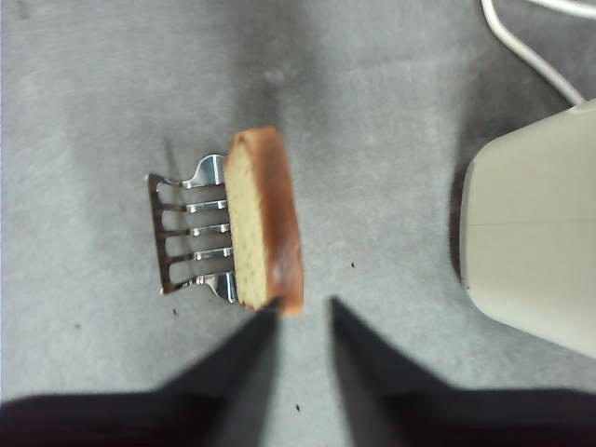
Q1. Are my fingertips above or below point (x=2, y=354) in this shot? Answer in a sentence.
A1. In the shot, the fingertips are above point (x=2, y=354).

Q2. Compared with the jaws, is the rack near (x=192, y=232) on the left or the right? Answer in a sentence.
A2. The lateral correction needed for the rack near (x=192, y=232) is to the left.

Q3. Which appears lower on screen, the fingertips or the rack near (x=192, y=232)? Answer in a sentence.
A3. In the image, the fingertips appear lower than the rack near (x=192, y=232).

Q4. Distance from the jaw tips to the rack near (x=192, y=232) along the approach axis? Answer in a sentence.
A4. Ignoring sideways offset, the rack near (x=192, y=232) is ahead of the fingertips along the gripper's axis by 8.0 inches.

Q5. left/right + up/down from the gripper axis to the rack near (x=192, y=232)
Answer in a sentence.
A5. The alignment correction needed for the rack near (x=192, y=232) in the gripper's own frame is 3.6 inches left and 2.1 inches down.

